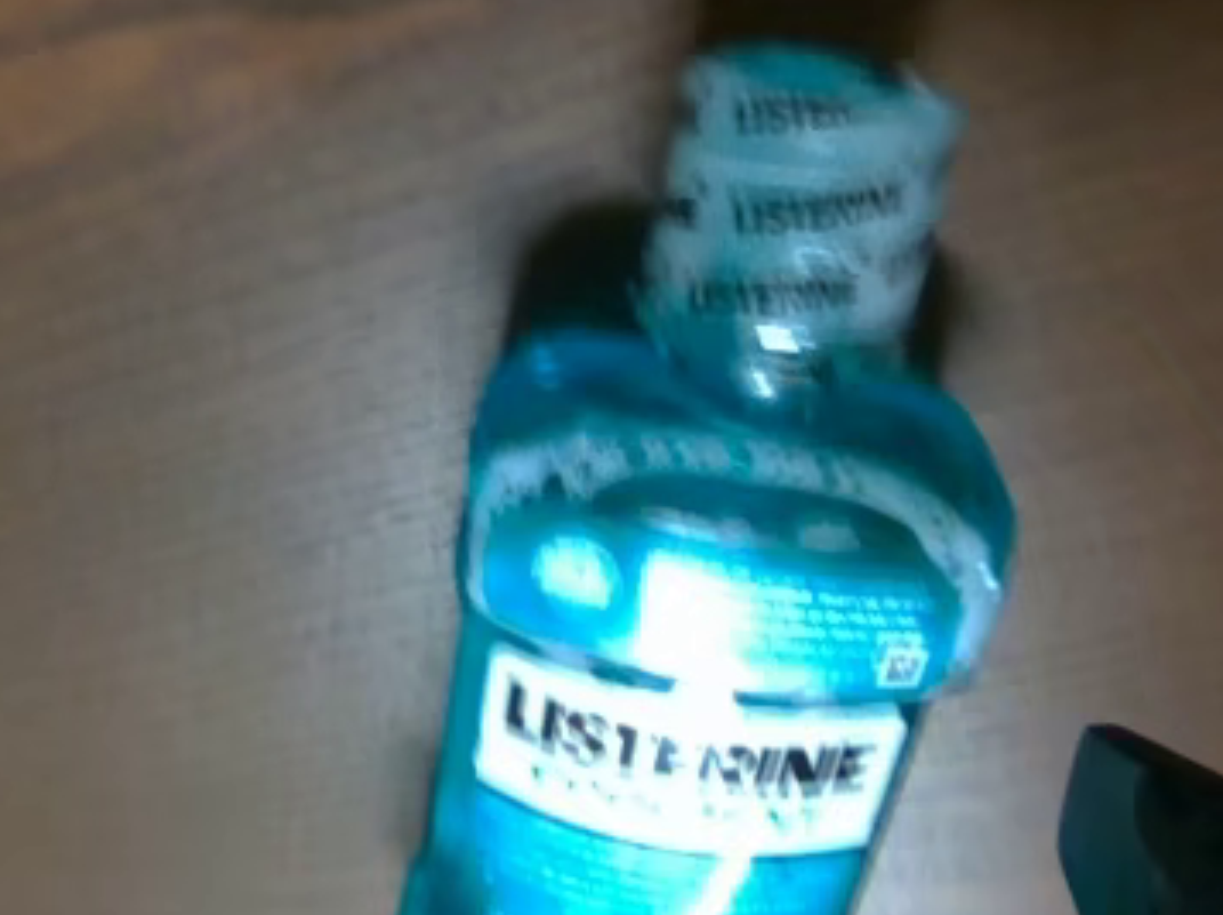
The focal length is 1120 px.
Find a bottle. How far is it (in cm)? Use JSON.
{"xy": [738, 522], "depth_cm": 13.2}
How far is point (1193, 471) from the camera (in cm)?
16.1
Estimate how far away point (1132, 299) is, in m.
0.152
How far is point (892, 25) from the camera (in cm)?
14.2
